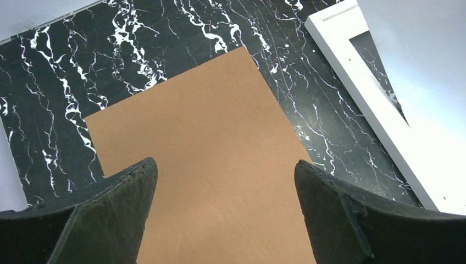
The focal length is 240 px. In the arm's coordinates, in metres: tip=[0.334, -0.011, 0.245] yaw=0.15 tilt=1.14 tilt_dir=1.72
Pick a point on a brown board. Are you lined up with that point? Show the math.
Brown board: pixel (206, 122)
Where the gripper would land if it went straight down: (227, 184)
Error right in the picture ≈ -0.034 m
Error up in the picture ≈ 0.100 m
Picture right, in the arm's axes = (cos(yaw), sin(yaw)) = (cos(0.15), sin(0.15)) = (0.989, 0.149)
Picture up, in the arm's axes = (-sin(yaw), cos(yaw)) = (-0.149, 0.989)
Move = error right × picture right + error up × picture up = -0.034 × (0.989, 0.149) + 0.100 × (-0.149, 0.989) = (-0.049, 0.094) m
Goal = tip + move = (0.334, -0.011) + (-0.049, 0.094) = (0.285, 0.083) m
Length of the move = √((-0.049)² + 0.094²) = 0.106 m
Lined up (within 0.02 m)? 0.106 ≥ 0.02, so no
